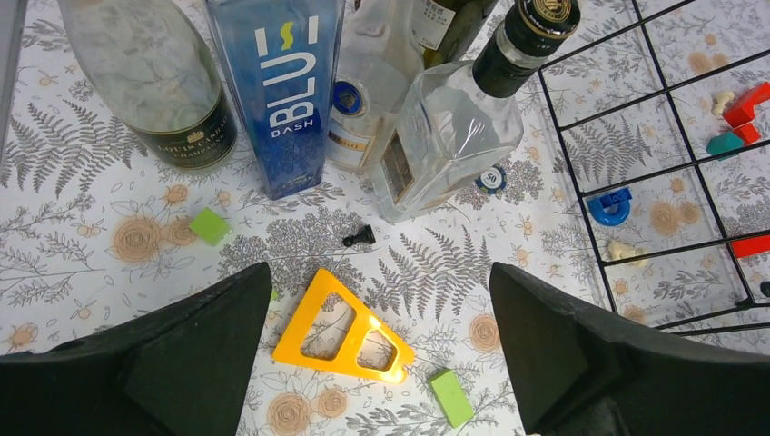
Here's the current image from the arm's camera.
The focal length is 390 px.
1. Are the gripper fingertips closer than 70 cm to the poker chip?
Yep.
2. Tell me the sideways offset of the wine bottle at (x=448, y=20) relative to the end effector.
4.9 cm to the right.
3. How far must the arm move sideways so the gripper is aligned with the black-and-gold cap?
6.9 cm to the right.
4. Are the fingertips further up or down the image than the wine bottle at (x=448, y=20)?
Down.
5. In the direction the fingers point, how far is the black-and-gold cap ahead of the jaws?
Roughly 9.3 cm.
